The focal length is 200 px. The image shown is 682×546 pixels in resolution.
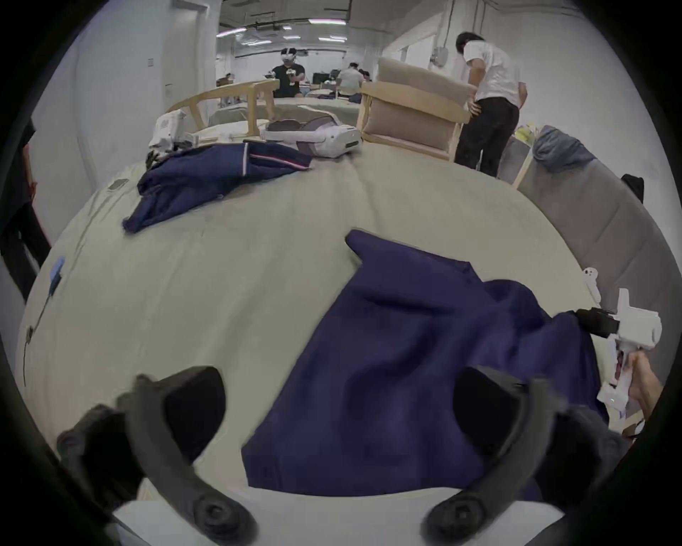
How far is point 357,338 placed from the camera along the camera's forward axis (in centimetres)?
16.4

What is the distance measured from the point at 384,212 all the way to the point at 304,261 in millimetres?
163

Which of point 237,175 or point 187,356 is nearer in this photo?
point 187,356

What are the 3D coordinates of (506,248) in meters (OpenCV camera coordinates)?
(0.324, -0.050, 0.308)

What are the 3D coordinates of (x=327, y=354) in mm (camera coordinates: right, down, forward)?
(-11, 65, 153)

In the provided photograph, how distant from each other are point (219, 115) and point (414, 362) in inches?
78.87

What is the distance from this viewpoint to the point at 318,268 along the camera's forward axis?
223mm

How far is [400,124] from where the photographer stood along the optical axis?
2.400 feet

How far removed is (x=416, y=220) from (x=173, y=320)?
0.361 m

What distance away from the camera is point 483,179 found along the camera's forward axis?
582 mm

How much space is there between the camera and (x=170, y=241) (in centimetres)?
22.5

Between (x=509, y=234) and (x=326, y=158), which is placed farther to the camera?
(x=326, y=158)

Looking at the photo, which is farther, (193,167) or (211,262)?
(193,167)

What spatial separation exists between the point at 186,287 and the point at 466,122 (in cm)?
110.2

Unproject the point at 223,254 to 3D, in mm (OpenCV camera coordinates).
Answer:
(-144, -24, 221)

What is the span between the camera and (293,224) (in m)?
0.268

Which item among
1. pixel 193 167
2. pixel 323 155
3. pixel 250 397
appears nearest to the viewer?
pixel 250 397

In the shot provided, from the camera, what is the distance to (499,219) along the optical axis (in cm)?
38.1

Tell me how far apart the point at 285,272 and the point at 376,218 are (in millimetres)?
164

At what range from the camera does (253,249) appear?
0.231 m

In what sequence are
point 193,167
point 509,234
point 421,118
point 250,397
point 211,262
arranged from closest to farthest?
point 250,397, point 211,262, point 193,167, point 509,234, point 421,118

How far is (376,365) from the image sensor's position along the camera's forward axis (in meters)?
0.147

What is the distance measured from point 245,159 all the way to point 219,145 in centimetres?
7.7
